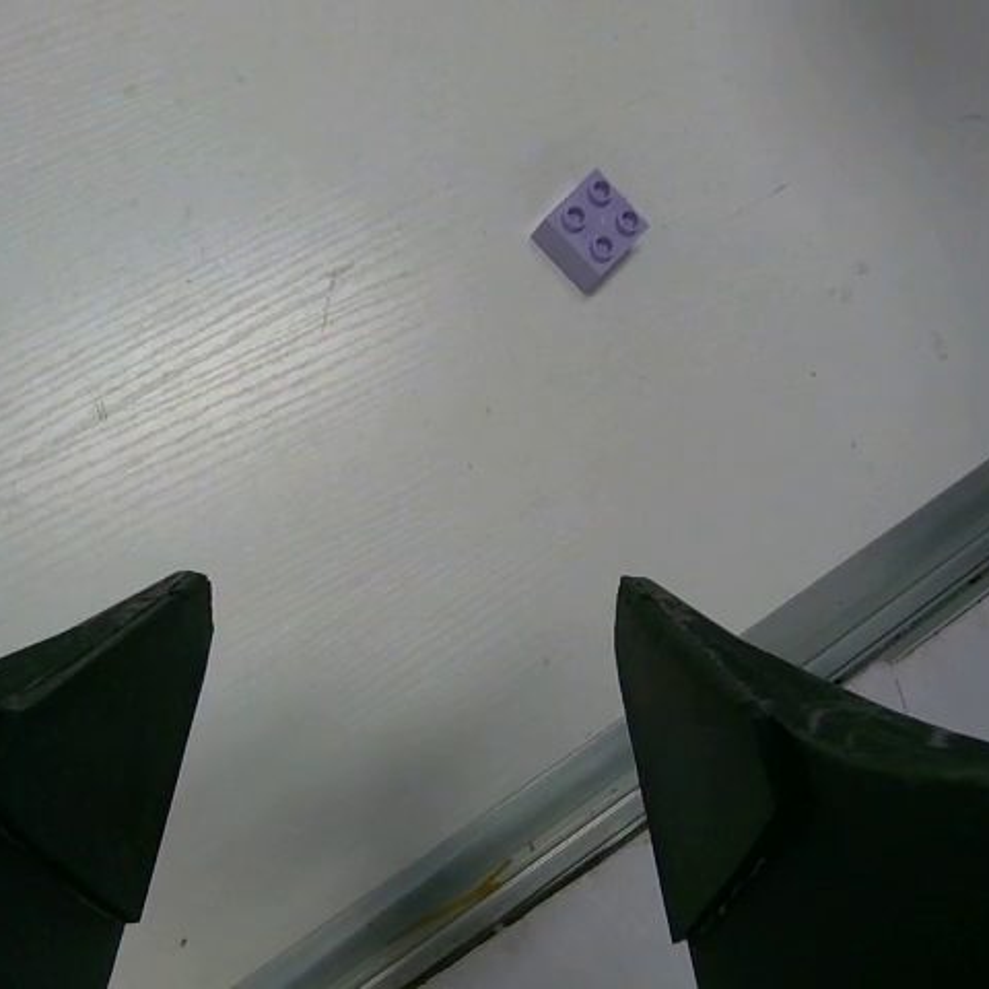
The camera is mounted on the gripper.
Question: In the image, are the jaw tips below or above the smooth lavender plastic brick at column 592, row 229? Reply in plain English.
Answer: In the image, the jaw tips are below the smooth lavender plastic brick at column 592, row 229.

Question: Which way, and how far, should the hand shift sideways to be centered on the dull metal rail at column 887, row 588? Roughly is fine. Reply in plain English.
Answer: Roughly 8 inches to the right.

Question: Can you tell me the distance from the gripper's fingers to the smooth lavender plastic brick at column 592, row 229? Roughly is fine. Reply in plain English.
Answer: approx 9 inches

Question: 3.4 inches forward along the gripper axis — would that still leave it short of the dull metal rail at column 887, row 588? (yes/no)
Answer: yes

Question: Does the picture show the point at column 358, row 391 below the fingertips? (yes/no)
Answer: No.

